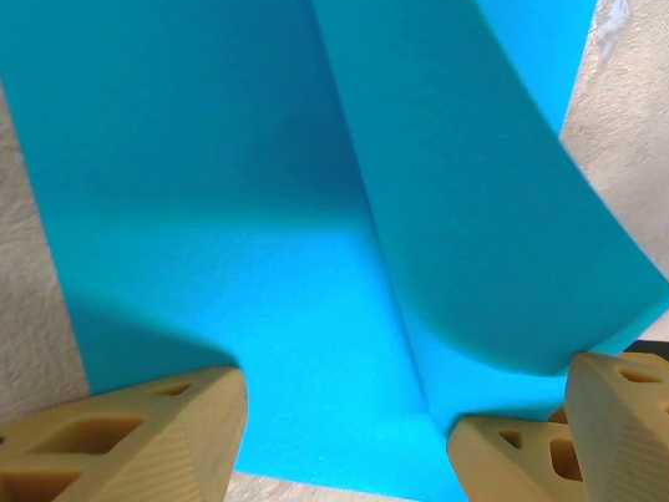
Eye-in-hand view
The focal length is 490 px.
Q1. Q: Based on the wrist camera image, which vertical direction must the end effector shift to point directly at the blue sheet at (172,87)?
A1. Up

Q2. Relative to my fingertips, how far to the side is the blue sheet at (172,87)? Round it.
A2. 3 centimeters left

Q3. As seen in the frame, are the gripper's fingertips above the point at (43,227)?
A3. No

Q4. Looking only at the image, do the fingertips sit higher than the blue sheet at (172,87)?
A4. No

